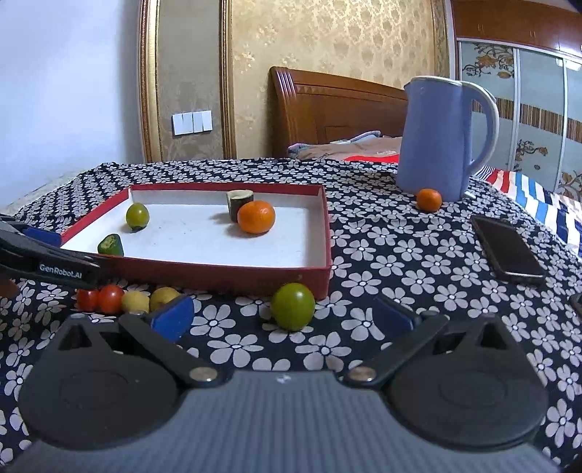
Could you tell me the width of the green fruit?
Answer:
34mm
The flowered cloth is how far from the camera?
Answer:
281mm
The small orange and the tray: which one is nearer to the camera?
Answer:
the tray
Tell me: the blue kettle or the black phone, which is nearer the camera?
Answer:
the black phone
